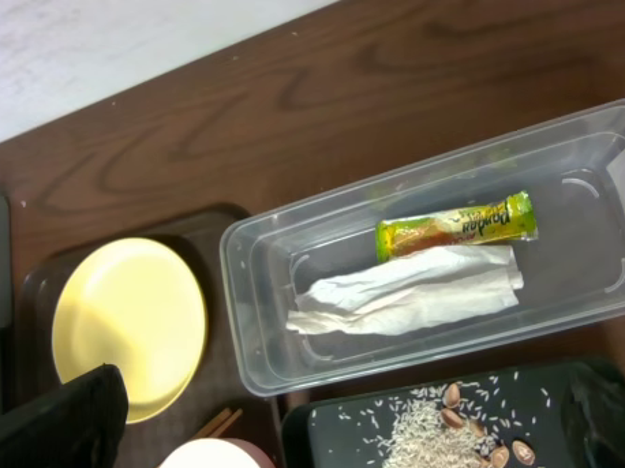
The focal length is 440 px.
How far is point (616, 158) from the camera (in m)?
0.330
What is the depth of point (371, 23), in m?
0.455
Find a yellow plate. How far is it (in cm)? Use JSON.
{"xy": [131, 311], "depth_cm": 47.2}
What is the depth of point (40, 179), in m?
0.545
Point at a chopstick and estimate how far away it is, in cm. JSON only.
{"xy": [225, 418], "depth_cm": 42.2}
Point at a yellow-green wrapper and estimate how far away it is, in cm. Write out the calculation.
Pixel: (501, 220)
Edges: (377, 237), (533, 214)
Apparent span = sqrt((533 - 377)^2 + (237 - 214)^2) = 158 px
True span ≈ 12.8 cm
Depth = focal length * true span / apparent span = 440 * 12.8 / 158 = 35.6 cm
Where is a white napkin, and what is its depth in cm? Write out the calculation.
Pixel: (446, 284)
Edges: (288, 320), (516, 267)
Apparent span = sqrt((516 - 288)^2 + (320 - 267)^2) = 234 px
True span ≈ 19.6 cm
Depth = focal length * true span / apparent span = 440 * 19.6 / 234 = 36.9 cm
